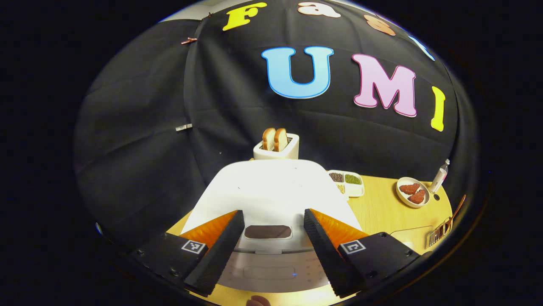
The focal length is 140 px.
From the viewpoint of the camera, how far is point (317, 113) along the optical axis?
54.9 centimetres

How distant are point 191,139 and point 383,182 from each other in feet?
3.629

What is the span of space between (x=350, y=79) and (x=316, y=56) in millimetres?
184

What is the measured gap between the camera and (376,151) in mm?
510

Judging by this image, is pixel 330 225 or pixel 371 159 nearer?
pixel 330 225

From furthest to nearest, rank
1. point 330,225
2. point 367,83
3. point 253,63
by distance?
point 253,63 → point 367,83 → point 330,225

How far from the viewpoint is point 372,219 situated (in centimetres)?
29.4

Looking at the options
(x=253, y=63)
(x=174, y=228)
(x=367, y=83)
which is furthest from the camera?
(x=253, y=63)

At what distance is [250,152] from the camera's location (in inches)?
30.45

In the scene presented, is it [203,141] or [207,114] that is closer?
[207,114]

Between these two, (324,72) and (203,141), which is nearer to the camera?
(324,72)

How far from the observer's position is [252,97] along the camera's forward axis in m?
0.612

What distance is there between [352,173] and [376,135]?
23.2 centimetres

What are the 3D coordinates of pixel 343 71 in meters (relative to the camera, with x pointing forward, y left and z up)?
(0.412, -0.304, 0.407)

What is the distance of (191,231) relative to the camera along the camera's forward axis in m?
0.087

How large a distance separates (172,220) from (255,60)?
1.200 m

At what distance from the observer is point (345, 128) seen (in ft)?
1.738

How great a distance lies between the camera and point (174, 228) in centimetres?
28.1

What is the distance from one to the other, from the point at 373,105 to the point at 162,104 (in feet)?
3.478

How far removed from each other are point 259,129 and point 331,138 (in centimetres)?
35.7

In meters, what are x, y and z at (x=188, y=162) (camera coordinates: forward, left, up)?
(0.771, 0.545, -0.052)

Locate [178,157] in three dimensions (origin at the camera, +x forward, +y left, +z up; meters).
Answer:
(0.697, 0.577, -0.014)

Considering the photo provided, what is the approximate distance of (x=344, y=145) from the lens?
22.35 inches
